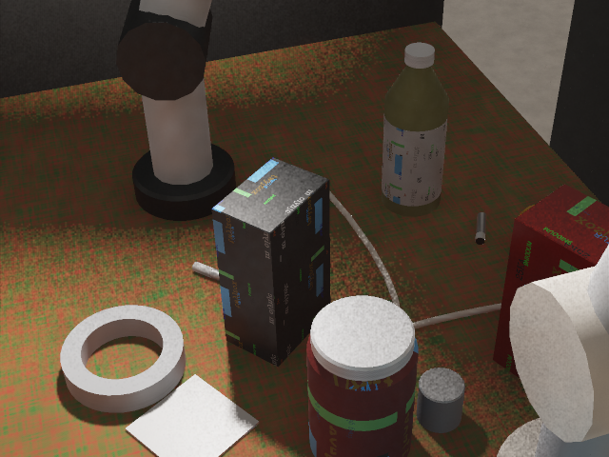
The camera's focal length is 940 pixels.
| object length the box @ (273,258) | 18.9 cm |
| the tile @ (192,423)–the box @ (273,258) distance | 16.7 cm |
